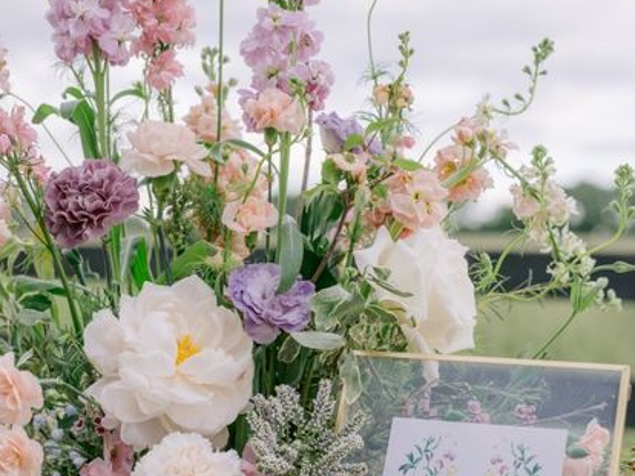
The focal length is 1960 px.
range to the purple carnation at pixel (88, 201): 140 centimeters
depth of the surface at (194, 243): 150 centimeters
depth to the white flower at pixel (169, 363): 139 centimeters
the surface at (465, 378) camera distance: 142 centimeters
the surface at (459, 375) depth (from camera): 142 centimeters
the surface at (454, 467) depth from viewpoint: 138 centimeters
